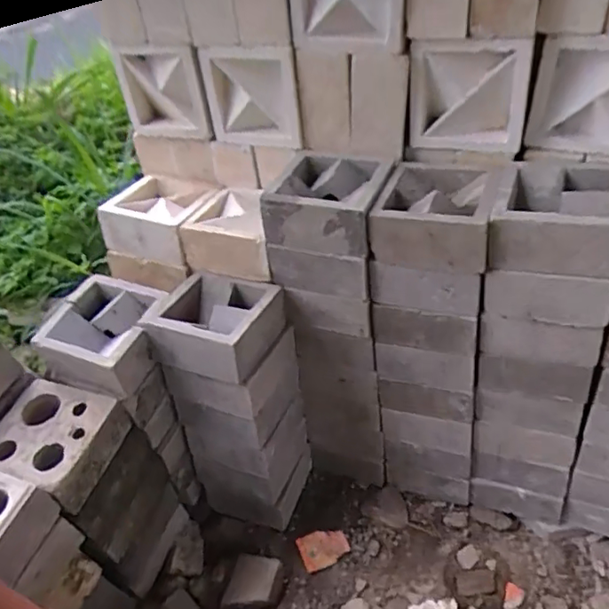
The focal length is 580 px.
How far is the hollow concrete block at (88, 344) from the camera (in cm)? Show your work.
Endpoints: (37, 331), (154, 368)
True span ≈ 24.5 cm
Apparent span = √((154 − 37)² + (368 − 331)²) = 123 px
Depth = focal length × true span ÷ apparent span = 580 × 24.5 ÷ 123 = 115.5 cm
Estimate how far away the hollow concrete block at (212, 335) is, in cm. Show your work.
Endpoints: (138, 323), (286, 323)
True span ≈ 28.6 cm
Apparent span = 286 − 138 = 148 px
Depth = focal length × true span ÷ apparent span = 580 × 28.6 ÷ 148 = 112.1 cm
